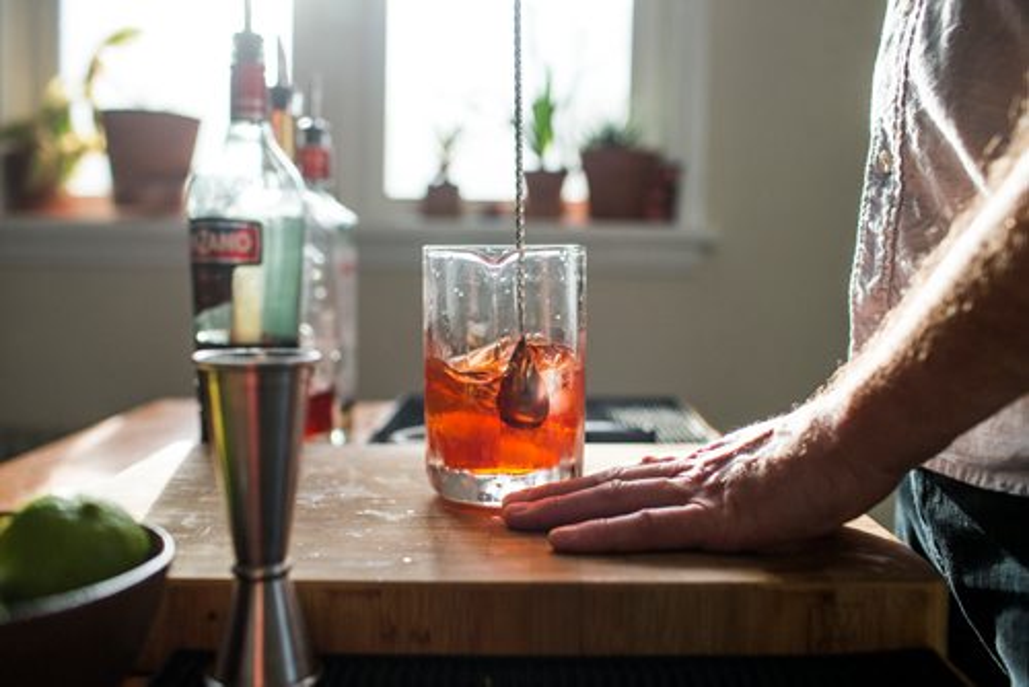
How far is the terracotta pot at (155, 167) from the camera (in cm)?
189.7
